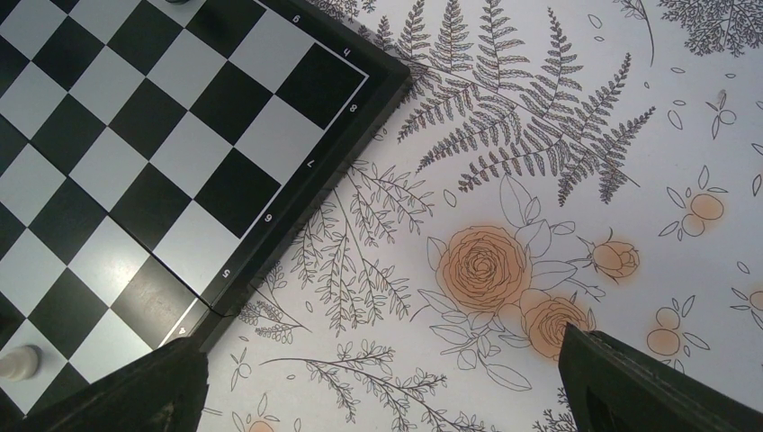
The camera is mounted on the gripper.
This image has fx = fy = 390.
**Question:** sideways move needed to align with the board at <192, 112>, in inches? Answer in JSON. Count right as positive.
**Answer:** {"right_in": -3.9}

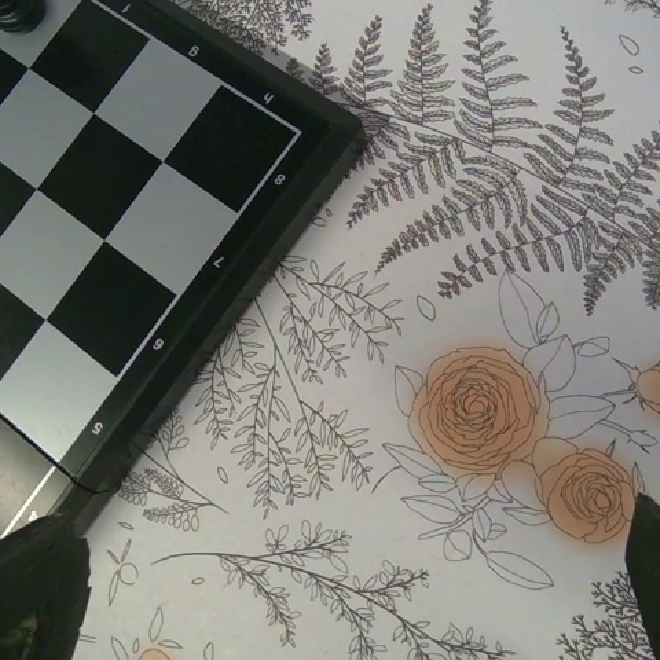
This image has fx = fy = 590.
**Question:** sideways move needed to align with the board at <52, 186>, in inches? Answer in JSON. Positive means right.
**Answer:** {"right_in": -4.2}

